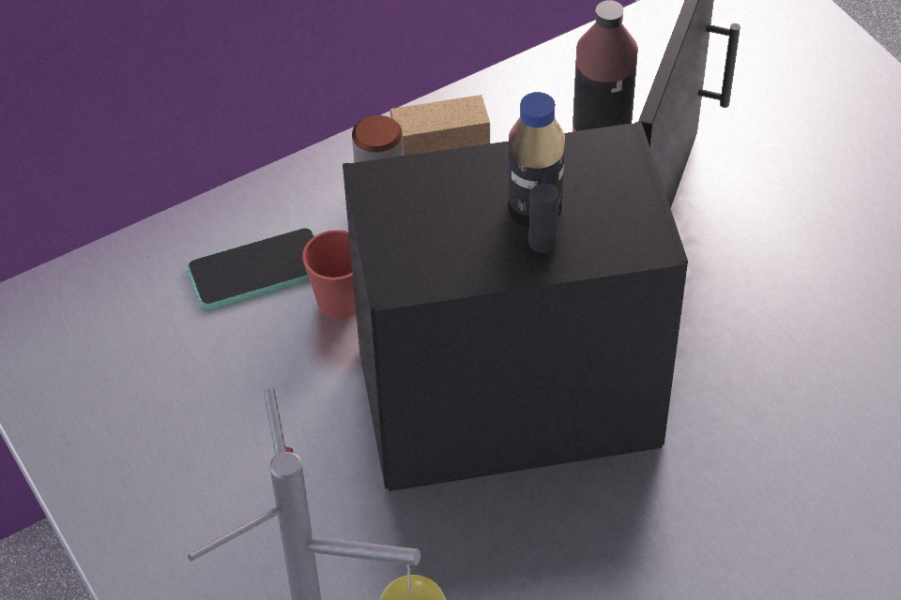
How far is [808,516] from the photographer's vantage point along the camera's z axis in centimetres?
180.9

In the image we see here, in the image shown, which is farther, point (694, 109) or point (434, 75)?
point (434, 75)

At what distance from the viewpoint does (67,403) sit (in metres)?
1.91

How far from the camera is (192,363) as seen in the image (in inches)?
76.25

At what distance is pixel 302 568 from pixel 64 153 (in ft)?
3.19

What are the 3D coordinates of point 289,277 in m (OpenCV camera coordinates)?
(-0.172, -0.025, 1.996)

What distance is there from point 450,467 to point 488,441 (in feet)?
0.17

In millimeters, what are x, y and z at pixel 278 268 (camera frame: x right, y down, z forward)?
(-185, -34, 2004)

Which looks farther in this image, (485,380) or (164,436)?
(164,436)

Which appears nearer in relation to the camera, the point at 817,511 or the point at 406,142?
the point at 817,511

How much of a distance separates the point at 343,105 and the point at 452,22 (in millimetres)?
188

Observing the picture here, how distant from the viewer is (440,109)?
6.718ft

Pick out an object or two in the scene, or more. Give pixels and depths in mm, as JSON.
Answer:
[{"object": "cup", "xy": [331, 273], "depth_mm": 1981}, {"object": "phone", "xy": [250, 269], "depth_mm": 2004}]

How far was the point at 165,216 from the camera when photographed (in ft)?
6.77

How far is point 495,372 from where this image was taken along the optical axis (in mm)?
1712

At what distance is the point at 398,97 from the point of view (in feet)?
8.51

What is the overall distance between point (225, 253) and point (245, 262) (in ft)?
0.09

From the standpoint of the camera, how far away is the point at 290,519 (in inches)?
57.31
